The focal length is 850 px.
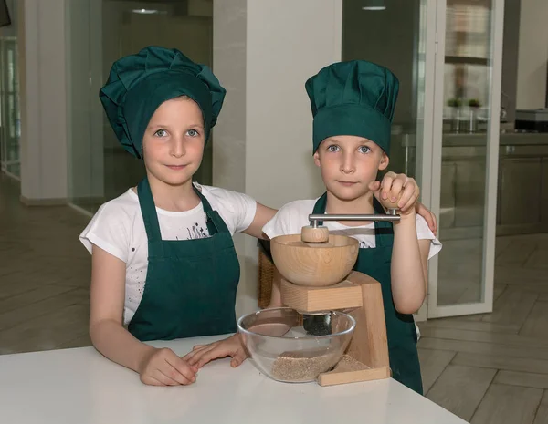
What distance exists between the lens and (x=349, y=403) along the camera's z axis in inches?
48.8

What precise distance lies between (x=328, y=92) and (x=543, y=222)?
6041 millimetres

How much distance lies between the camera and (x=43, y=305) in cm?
443

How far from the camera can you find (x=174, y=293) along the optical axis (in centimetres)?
175

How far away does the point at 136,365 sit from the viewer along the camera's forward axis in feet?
4.62

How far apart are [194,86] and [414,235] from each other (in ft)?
1.89

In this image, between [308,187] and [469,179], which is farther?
[469,179]

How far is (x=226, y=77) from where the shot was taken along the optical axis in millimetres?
3365

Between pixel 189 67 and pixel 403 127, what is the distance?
8.06ft

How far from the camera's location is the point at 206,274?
70.4 inches

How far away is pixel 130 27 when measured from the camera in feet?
21.0

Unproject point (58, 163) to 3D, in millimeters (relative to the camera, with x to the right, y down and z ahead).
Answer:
(-2095, -472, 8281)

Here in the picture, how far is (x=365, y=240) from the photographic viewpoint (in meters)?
1.76

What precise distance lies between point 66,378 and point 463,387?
2.20 metres

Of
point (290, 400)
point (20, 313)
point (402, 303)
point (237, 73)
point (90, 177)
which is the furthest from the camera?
point (90, 177)

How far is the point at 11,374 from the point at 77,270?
3991 millimetres

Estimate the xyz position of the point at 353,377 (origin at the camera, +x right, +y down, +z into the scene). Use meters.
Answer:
(0.12, 0.26, 1.32)

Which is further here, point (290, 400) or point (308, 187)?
point (308, 187)

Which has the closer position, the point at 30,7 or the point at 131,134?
the point at 131,134

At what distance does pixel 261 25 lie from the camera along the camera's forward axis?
10.5 feet

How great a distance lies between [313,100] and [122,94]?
414mm

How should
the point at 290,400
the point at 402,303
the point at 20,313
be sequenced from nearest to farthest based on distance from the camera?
1. the point at 290,400
2. the point at 402,303
3. the point at 20,313

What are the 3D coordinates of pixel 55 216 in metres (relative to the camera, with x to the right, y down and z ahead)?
(-1.96, 0.04, 7.61)
